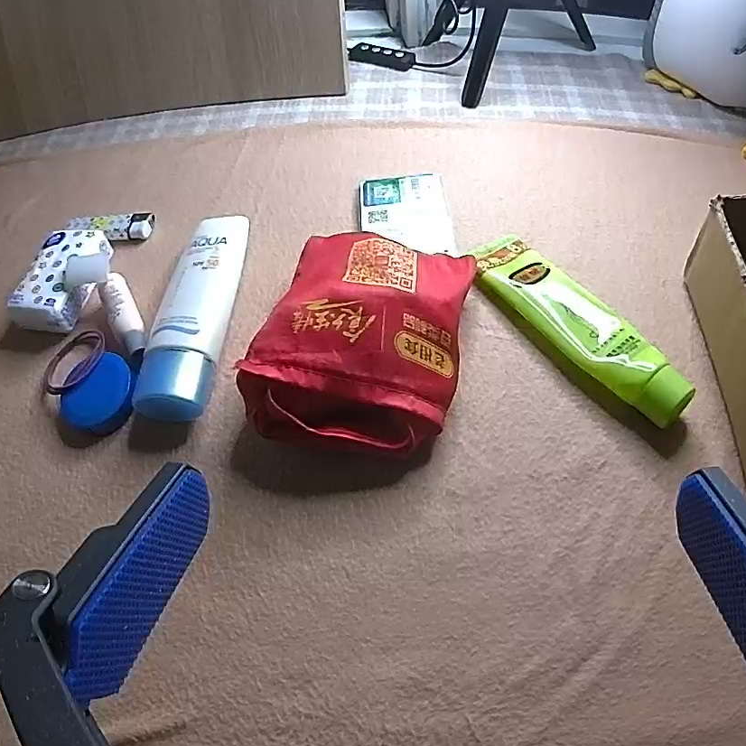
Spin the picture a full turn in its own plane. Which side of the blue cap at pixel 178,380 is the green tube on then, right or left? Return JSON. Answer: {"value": "right"}
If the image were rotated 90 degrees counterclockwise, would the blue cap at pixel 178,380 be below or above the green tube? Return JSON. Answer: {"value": "below"}
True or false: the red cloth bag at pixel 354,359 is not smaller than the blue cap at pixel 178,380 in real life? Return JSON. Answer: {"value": "true"}
